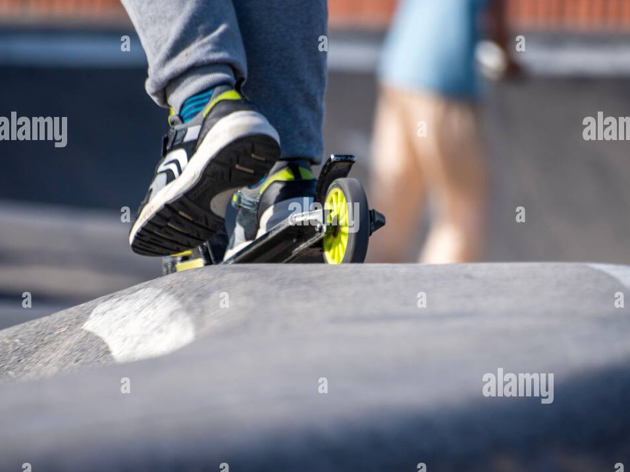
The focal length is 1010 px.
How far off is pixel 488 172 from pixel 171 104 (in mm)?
2902

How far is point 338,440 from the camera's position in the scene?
106cm

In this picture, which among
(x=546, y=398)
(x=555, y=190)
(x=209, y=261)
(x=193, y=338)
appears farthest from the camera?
(x=555, y=190)

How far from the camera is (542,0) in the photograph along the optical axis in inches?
489

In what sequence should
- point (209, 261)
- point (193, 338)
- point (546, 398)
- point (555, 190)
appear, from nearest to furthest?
point (546, 398) → point (193, 338) → point (209, 261) → point (555, 190)

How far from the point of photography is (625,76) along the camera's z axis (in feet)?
25.7

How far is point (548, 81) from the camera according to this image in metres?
7.97

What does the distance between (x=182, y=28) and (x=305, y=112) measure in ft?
1.46

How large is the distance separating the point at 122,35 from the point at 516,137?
353cm

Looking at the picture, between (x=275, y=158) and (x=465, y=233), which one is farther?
(x=465, y=233)

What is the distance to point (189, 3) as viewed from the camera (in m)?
2.10

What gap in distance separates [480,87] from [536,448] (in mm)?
3939

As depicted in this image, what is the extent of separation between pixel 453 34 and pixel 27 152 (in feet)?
16.5

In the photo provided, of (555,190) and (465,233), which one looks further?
(555,190)

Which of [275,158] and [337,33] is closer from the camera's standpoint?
[275,158]

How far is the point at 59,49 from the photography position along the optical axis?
8942mm

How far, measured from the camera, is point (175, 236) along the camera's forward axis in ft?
7.28

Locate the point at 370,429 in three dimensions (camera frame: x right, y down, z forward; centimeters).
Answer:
(6, 21, 107)

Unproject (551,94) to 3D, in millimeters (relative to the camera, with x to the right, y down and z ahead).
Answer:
(1858, -1112, 7921)

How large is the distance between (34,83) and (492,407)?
8349 millimetres

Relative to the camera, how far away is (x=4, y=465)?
986 millimetres

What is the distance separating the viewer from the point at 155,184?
2.23m

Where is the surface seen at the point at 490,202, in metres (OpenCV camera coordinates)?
(0.85, -0.16, 4.89)
